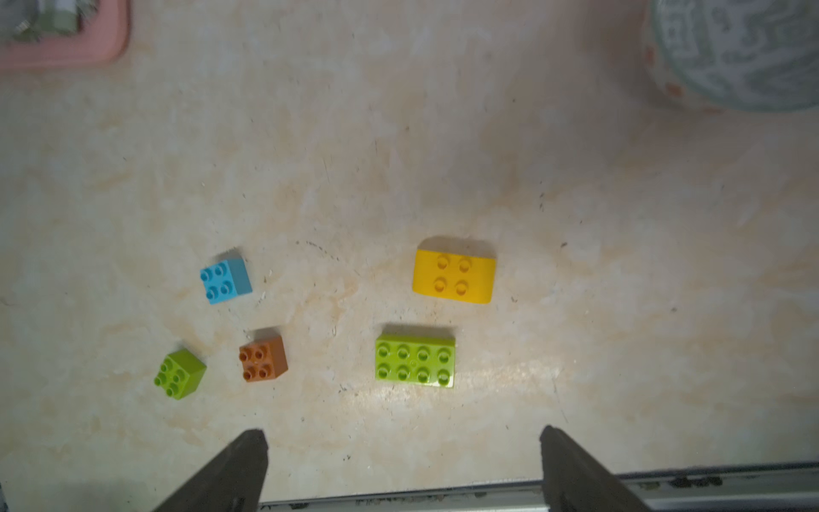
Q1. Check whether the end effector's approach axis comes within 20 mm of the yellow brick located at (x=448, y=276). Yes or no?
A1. No.

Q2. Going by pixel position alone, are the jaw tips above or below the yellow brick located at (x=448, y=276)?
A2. In the photo, the jaw tips are below the yellow brick located at (x=448, y=276).

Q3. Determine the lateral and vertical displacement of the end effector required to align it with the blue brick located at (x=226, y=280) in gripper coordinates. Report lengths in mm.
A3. You'd move 160 mm left and 35 mm down.

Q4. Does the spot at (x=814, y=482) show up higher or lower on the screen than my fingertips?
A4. The spot at (x=814, y=482) is lower in the picture.

